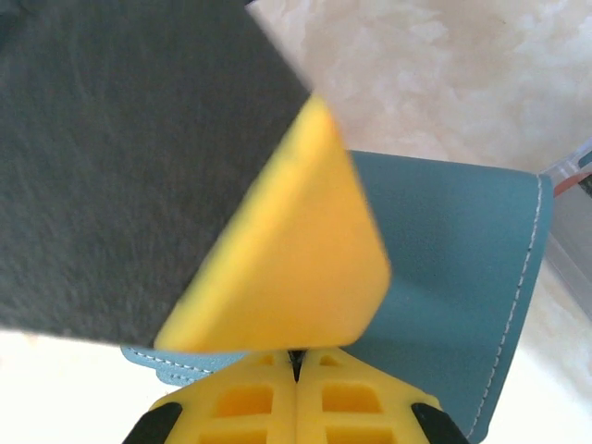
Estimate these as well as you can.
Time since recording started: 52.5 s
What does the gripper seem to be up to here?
It seems to be holding or moving a yellow and black block-like object above a blue-green stitched item.

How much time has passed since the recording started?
52.5 seconds have passed since the recording started.

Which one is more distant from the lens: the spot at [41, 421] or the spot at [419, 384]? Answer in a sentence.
Of the spot at [41, 421] and the spot at [419, 384], the one farther from the camera is the spot at [41, 421].

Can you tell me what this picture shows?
A yellow gripper is at the bottom of the view, with a blurry black and yellow object close to the camera and a blue-green, leather-like item with pale stitching beneath it.

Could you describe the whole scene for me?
Yellow gripper fingers reach in from the bottom edge, and a blurry object with a black face and a yellow side fills much of the upper left. Below it lies a flat blue-green item with light stitching along its edge, on a pale, mottled surface. Part of a clear or greyish object shows at the right edge.

